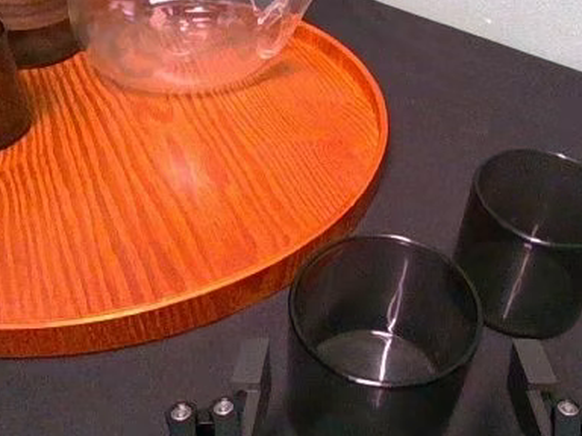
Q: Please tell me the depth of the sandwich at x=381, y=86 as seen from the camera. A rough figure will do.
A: can't see any sandwich
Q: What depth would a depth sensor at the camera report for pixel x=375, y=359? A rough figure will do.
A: approx. 0.25 metres
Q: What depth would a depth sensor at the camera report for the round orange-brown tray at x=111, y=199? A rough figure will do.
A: approx. 0.32 metres
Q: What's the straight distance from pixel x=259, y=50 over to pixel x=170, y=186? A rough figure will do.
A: approx. 0.11 metres
